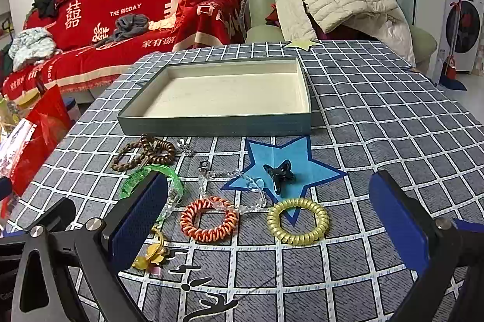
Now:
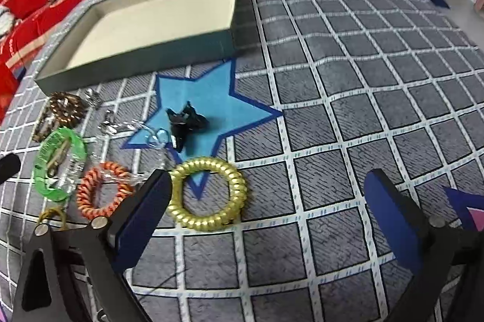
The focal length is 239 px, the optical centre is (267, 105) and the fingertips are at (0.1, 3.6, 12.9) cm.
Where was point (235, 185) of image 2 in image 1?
[321, 215]
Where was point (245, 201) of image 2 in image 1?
[327, 226]
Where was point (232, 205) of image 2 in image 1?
[319, 228]
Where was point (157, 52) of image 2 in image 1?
[244, 122]
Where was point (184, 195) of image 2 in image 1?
[282, 222]
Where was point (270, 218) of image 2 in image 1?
[344, 236]
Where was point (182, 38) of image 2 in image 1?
[267, 115]
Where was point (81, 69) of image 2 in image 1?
[166, 121]
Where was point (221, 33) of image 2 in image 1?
[300, 116]
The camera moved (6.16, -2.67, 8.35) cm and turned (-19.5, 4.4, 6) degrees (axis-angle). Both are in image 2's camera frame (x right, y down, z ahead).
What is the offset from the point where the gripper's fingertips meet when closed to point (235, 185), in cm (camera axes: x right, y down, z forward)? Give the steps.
In image 1: (321, 215)
Lens distortion: too large to triangulate
Depth by eye ≈ 14.4 cm
Right of the camera ≈ -2.0 cm
Down from the camera ≈ 5.0 cm
From the fingertips = (right, down, depth) − fingertips = (-2.0, 5.0, 14.4) − (0.1, 3.6, 12.9) = (-2.1, 1.4, 1.5) cm
Between the fingers? maybe
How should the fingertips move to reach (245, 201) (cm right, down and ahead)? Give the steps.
In image 1: (327, 226)
Lens distortion: too large to triangulate
Depth by eye ≈ 14.4 cm
Right of the camera ≈ -1.4 cm
Down from the camera ≈ 6.1 cm
From the fingertips = (right, down, depth) − fingertips = (-1.4, 6.1, 14.4) − (0.1, 3.6, 12.9) = (-1.5, 2.5, 1.5) cm
Between the fingers? no
